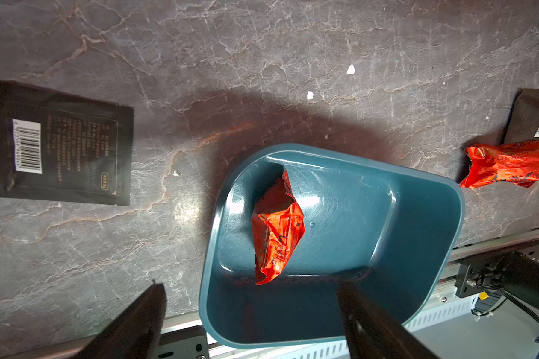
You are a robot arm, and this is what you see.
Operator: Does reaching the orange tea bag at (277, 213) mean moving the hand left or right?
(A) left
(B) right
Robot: (B)
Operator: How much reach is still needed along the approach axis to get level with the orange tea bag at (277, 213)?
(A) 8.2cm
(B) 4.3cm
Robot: (A)
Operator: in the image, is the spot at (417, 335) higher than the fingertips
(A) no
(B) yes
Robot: (A)
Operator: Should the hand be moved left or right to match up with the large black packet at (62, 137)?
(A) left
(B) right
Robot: (A)
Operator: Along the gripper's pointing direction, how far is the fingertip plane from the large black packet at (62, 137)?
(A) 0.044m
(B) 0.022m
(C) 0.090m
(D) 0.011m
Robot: (C)
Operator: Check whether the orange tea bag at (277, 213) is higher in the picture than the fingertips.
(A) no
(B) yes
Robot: (B)
